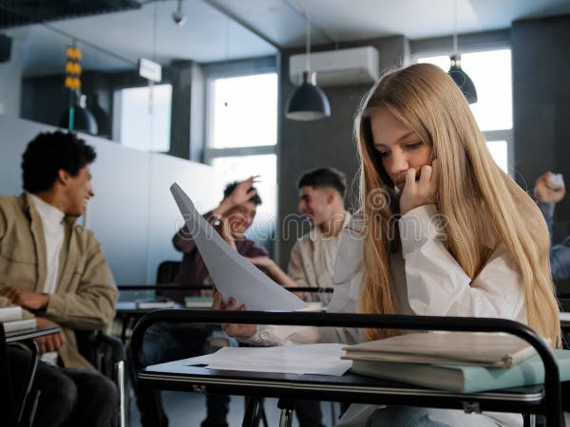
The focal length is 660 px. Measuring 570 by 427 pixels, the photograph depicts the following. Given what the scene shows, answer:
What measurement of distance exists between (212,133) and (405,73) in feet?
14.5

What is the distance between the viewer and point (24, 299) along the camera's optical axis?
2453 mm

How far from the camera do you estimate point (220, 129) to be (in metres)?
5.79

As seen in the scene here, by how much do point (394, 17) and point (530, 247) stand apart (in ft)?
16.4

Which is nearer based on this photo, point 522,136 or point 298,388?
point 298,388

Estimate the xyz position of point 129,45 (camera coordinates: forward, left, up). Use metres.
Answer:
(5.07, 1.17, 1.28)

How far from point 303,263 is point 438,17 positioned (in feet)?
9.98

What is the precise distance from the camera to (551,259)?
331 cm

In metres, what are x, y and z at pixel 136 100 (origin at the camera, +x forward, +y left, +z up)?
(5.07, 1.12, 0.86)

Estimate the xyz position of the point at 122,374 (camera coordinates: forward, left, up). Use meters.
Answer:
(1.89, 0.46, -0.45)

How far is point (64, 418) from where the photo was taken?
2.20m

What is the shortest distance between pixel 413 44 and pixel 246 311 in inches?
220

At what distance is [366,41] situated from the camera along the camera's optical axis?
625 cm

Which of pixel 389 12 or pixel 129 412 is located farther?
pixel 389 12

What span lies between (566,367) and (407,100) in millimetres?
717

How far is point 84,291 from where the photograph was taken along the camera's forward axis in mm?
2765

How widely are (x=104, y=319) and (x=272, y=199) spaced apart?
384 cm

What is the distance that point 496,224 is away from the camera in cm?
124

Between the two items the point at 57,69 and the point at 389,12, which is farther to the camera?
the point at 389,12

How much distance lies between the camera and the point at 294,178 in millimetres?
6437

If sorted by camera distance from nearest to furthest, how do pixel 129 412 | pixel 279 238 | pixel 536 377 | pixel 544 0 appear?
pixel 536 377 → pixel 129 412 → pixel 544 0 → pixel 279 238

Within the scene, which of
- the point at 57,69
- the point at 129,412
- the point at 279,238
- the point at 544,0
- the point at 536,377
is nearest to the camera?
the point at 536,377

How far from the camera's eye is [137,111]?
5069 millimetres
